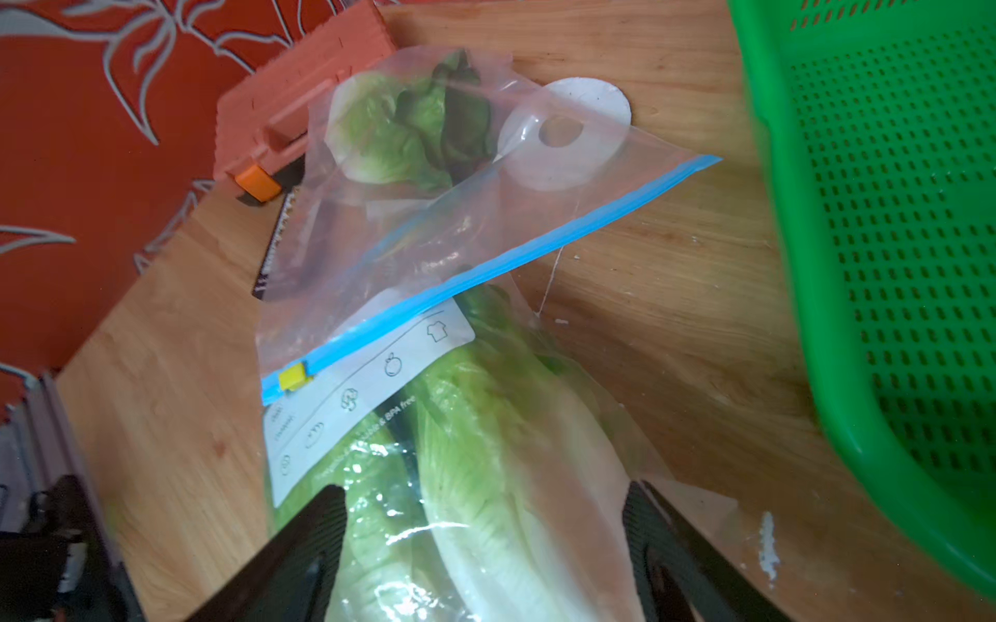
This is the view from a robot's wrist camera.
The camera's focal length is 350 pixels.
(1) Align with the blue zip strip: left or right?
Solution: left
(2) if the hand moves 5 cm straight ahead, does it still fall short of the blue zip strip
Solution: Yes
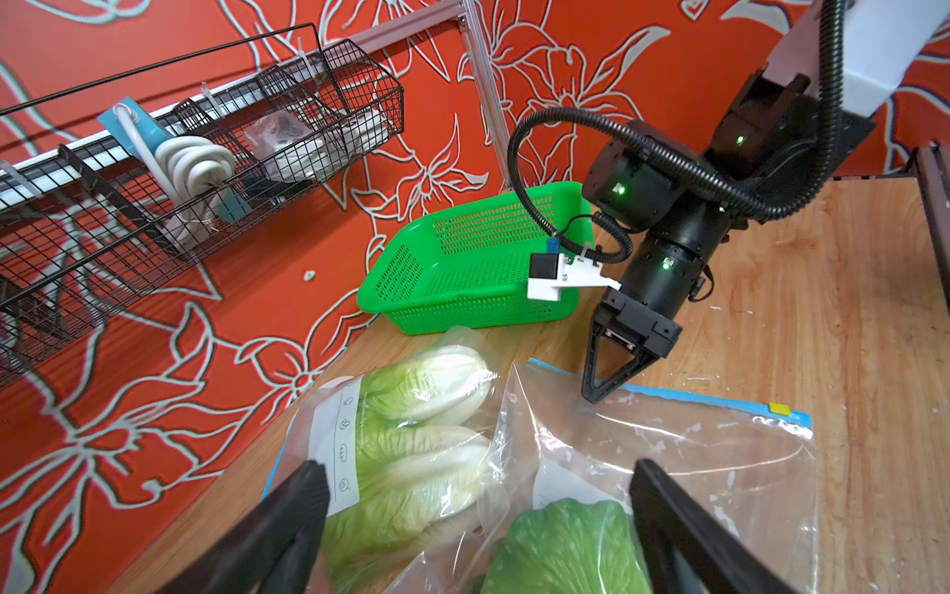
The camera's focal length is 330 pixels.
(3) Align with the blue strip near x=747, y=407: left or right?
Solution: right
(4) if the hand moves 8 cm straight ahead, does it still fall short of the blue strip near x=747, y=407
Solution: Yes
